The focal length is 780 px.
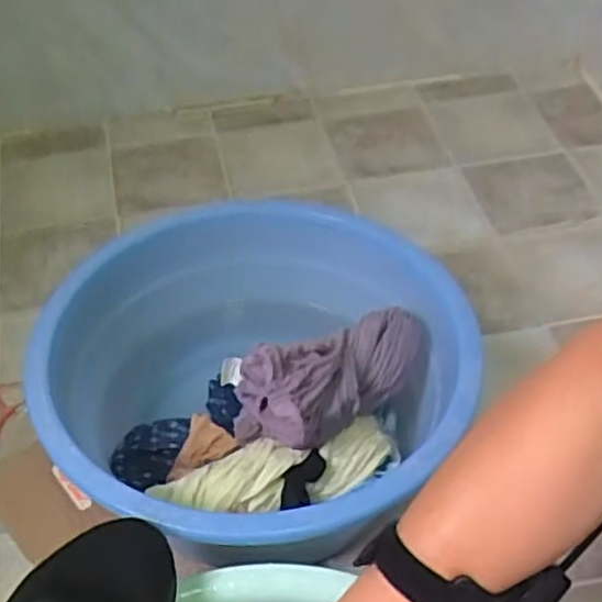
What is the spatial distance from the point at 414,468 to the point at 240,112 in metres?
0.770

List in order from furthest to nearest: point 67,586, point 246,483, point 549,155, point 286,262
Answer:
1. point 549,155
2. point 286,262
3. point 246,483
4. point 67,586

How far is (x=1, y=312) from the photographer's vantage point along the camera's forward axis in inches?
35.55

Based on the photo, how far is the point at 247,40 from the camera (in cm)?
113.4

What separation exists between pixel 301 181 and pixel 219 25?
220mm

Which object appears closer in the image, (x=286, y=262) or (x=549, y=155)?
(x=286, y=262)

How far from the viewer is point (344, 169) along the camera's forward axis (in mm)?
1097

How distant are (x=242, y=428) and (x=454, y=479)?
273 mm

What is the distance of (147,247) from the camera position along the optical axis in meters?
0.747

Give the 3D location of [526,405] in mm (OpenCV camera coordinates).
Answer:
(108, 52, 380)

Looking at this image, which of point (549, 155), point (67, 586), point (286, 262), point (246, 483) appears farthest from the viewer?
point (549, 155)

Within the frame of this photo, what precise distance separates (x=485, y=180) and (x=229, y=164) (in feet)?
1.144

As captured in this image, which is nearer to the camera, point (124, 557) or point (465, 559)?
point (465, 559)

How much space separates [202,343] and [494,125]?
61.5 cm

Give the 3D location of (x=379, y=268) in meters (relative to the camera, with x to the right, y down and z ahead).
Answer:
(0.074, -0.026, 0.774)

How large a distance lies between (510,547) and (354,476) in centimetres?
27.3

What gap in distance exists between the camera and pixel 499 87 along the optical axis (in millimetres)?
1297

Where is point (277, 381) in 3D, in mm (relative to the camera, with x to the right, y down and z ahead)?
(-18, 61, 568)

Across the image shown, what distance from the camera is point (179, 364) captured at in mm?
806

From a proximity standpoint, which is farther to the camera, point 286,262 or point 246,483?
point 286,262

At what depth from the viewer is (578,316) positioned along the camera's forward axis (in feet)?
3.014

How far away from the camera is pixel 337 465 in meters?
0.631

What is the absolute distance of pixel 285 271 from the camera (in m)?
0.783
